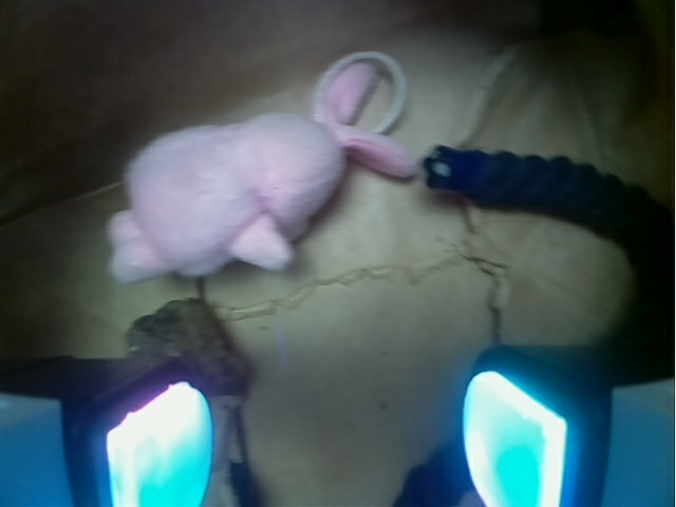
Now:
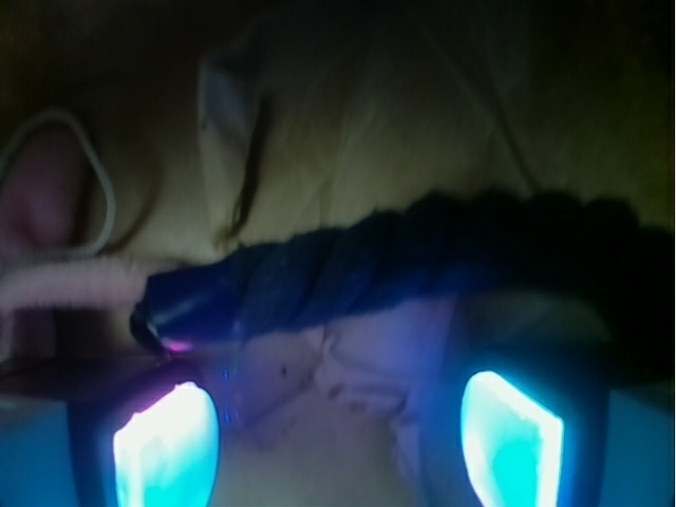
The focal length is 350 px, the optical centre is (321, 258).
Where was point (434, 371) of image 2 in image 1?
[526, 263]
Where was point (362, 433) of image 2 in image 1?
[473, 288]
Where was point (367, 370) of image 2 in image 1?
[491, 250]
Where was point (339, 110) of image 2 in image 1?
[526, 105]
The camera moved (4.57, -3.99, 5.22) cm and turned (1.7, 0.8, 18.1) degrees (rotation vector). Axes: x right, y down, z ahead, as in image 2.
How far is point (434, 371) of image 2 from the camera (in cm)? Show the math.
Match in image 1: (526, 263)
Lens distortion: small
Corrected for the turn = (526, 263) rotated by (-1.7, -0.8, -18.1) degrees = (512, 211)
Disparity in y = 211 − 371 = -160 px
Pixels from centre = 211 − 258 = -47 px
Depth = (focal length × move down − pixels from centre × move ahead) ÷ disparity = (350 × (-3.99) − (-47) × 5.22) ÷ (-160) = (-1396.5 − (-245.34)) ÷ (-160) = -1151.16 ÷ (-160) = 7.2 cm
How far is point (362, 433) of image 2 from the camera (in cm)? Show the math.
Match in image 1: (473, 288)
Lens distortion: small
Corrected for the turn = (473, 288) rotated by (-1.7, -0.8, -18.1) degrees = (471, 250)
Disparity in y = 250 − 433 = -183 px
Pixels from centre = 250 − 258 = -8 px
Depth = (focal length × move down − pixels from centre × move ahead) ÷ disparity = (350 × (-3.99) − (-8) × 5.22) ÷ (-183) = (-1396.5 − (-41.76)) ÷ (-183) = -1354.74 ÷ (-183) = 7.4 cm
